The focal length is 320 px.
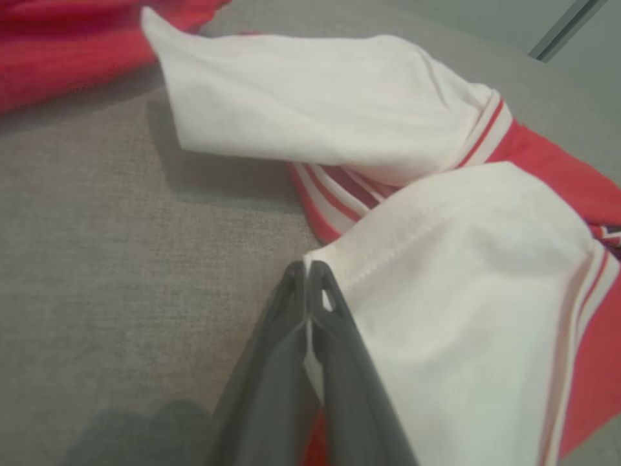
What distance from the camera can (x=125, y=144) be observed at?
123mm

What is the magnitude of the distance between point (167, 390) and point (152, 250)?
45 millimetres

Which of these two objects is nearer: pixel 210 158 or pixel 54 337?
pixel 54 337

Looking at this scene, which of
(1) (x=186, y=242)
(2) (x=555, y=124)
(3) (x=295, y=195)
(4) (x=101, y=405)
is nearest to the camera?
(4) (x=101, y=405)

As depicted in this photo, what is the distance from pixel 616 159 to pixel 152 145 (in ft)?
1.150

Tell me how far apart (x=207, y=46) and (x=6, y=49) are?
6.3 cm

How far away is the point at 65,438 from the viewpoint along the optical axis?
0.078m

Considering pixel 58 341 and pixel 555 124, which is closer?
pixel 58 341

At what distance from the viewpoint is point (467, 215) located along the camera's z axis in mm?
110

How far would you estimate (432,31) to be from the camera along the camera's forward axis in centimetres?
28.4

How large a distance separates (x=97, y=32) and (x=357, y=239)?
12.2cm

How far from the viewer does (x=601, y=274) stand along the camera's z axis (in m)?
0.126

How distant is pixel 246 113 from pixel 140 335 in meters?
0.074

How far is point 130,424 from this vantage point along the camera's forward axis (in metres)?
0.083

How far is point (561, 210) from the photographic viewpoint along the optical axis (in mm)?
127

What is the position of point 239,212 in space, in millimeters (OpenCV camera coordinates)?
(-27, -8, 123)

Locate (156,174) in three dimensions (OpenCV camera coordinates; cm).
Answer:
(-5.8, -2.2, 12.1)

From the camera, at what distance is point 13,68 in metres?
0.099

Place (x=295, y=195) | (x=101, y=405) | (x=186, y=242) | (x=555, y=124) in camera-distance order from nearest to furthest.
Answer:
1. (x=101, y=405)
2. (x=186, y=242)
3. (x=295, y=195)
4. (x=555, y=124)

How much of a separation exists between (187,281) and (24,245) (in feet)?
0.164

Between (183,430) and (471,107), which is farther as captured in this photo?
(471,107)

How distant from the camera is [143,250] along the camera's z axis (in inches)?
4.16

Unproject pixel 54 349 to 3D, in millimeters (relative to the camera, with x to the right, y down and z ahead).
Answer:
(-72, 33, 86)
